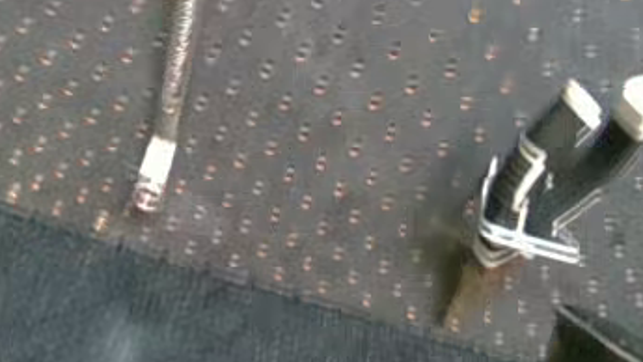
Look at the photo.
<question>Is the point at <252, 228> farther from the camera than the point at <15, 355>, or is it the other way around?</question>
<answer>point at <252, 228></answer>
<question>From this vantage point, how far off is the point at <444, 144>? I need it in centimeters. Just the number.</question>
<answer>29.6</answer>
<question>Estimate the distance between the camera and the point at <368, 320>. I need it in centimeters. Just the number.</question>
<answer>35.9</answer>
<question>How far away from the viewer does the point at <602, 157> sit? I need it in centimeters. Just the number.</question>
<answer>26.0</answer>
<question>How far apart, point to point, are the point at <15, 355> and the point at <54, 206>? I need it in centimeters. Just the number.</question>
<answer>8.7</answer>
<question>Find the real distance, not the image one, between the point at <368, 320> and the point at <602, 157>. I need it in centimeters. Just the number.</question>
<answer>15.9</answer>
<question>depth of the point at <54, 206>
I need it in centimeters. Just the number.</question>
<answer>32.7</answer>
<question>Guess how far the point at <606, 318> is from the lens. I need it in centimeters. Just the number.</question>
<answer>34.9</answer>
